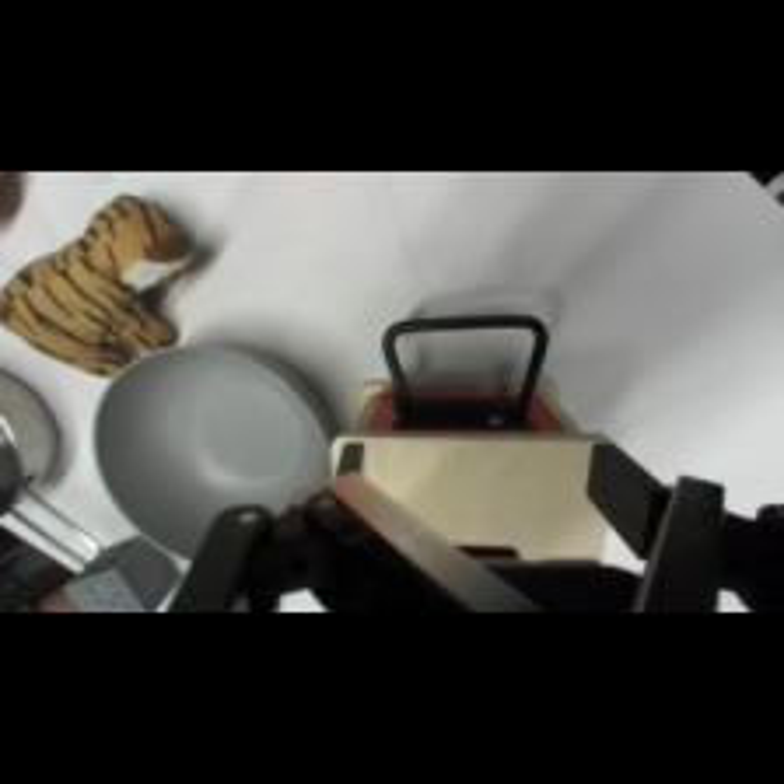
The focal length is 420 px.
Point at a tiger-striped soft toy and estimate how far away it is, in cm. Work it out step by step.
Location: (89, 288)
Opposite edges: (42, 348), (190, 236)
Size in the image = √((190 − 42)² + (348 − 236)²) = 186 px
Physical size ≈ 12.1 cm
Depth = focal length × physical size / size in the image = 420 × 12.1 / 186 = 27.3 cm
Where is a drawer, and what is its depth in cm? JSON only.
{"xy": [470, 474], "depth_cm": 22.9}
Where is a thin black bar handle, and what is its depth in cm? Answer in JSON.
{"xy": [463, 358], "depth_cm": 32.1}
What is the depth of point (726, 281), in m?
0.290
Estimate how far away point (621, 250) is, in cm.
28.9
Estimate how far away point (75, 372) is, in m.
0.350
